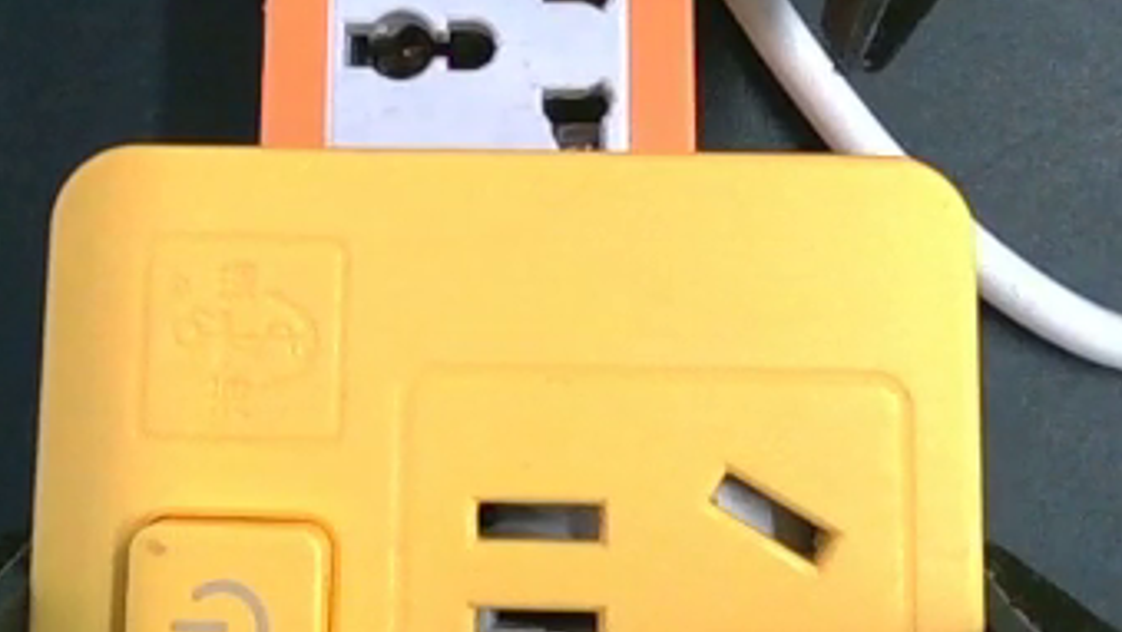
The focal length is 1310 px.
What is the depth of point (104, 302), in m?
0.083
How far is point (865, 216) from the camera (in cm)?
8.2
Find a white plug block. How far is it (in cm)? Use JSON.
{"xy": [461, 54], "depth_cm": 15.0}
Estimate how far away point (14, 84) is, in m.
0.180
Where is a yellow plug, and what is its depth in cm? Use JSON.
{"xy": [504, 570], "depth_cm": 7.9}
